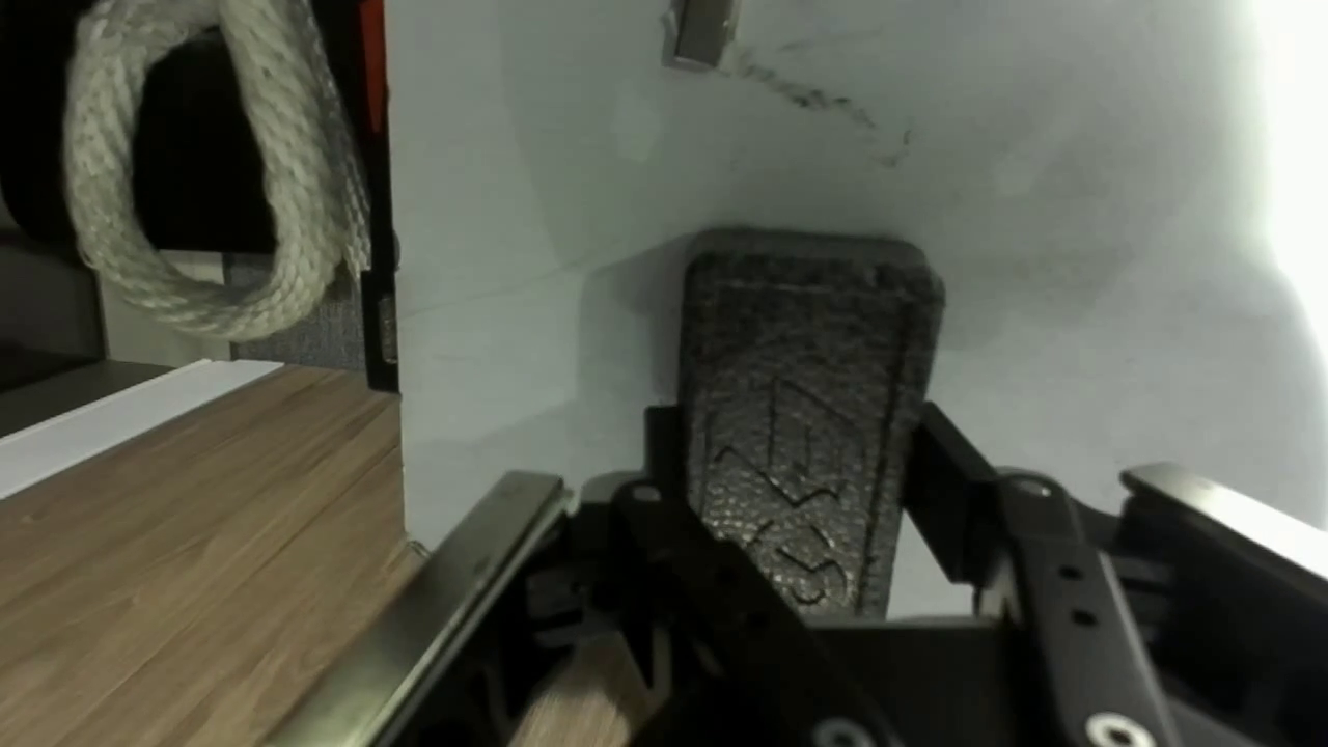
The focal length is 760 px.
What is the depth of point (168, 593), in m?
0.627
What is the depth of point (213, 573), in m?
0.660
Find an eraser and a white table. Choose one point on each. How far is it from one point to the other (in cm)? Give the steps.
Eraser: at (803, 321), depth ≈ 15.3 cm
White table: at (1039, 176), depth ≈ 16.0 cm
Offset in the image plane ≈ 5.9 cm
Depth offset = 16.0 − 15.3 = 0.7 cm
Total distance = √(offset in the image plane² + depth offset²) = √(5.9² + 0.7²) = 5.9 cm
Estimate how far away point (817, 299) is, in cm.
15.1
